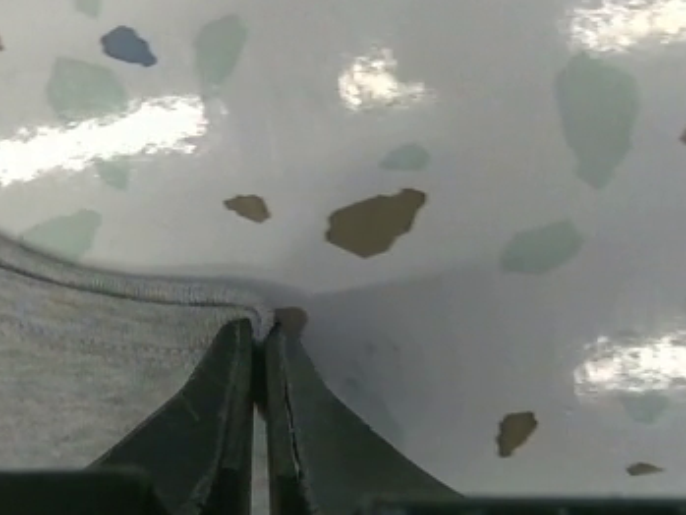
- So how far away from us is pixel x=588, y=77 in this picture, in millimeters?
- 133 millimeters
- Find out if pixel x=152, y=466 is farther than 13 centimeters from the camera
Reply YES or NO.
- NO
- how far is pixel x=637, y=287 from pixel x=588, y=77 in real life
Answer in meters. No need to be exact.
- 0.04 meters
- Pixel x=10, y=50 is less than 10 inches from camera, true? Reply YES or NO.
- YES
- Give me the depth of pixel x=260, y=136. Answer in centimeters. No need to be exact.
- 14 centimeters
